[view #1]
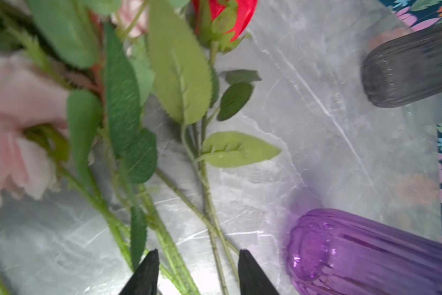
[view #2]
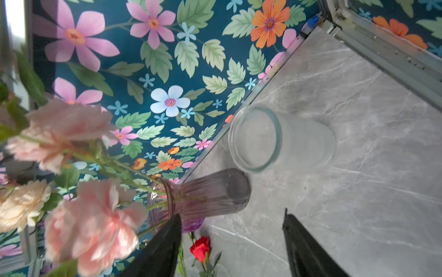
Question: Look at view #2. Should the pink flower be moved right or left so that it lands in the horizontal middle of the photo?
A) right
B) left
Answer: A

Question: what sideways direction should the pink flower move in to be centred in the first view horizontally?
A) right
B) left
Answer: A

